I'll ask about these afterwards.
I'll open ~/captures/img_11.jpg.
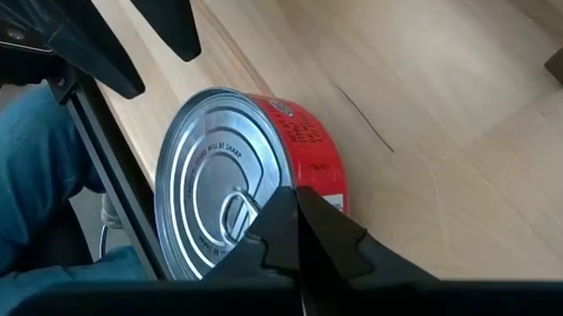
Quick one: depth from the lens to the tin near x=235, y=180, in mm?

roughly 133 mm

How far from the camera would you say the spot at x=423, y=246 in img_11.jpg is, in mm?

roughly 152 mm

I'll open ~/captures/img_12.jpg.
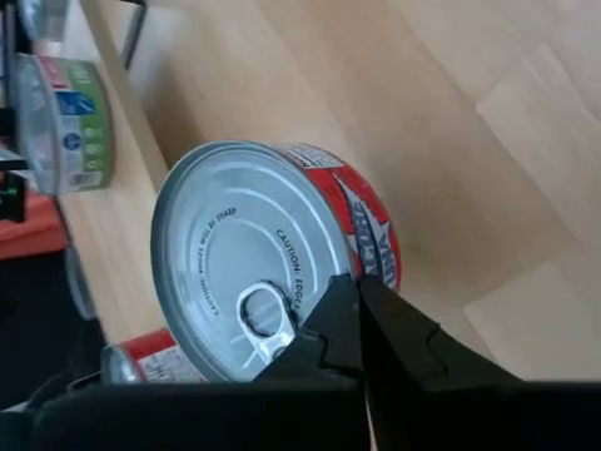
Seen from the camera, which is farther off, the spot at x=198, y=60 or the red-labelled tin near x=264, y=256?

the spot at x=198, y=60

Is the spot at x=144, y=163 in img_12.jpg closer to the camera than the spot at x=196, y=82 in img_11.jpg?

nope

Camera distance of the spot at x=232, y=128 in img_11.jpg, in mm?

roughly 133 mm

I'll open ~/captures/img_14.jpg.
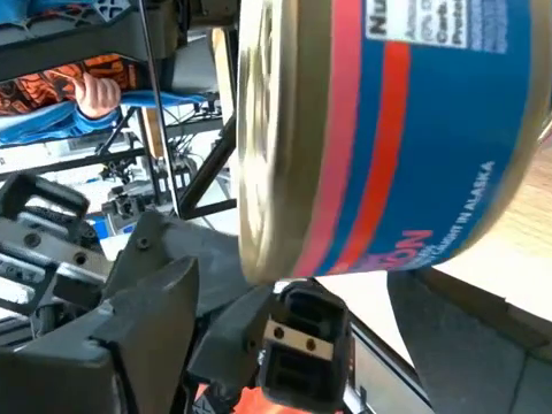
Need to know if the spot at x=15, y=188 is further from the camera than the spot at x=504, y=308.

yep

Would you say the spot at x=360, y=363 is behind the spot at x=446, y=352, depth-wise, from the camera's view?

yep

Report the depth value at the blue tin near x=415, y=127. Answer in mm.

roughly 67 mm

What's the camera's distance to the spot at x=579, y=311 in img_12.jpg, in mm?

roughly 125 mm

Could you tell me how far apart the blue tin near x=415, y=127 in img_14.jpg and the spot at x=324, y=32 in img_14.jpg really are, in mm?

roughly 23 mm

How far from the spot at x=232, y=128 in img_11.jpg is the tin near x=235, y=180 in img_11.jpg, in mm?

roughly 19 mm

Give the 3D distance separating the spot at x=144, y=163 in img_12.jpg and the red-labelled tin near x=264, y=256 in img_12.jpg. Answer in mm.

roughly 143 mm

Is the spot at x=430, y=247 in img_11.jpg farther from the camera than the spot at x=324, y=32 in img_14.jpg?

yep

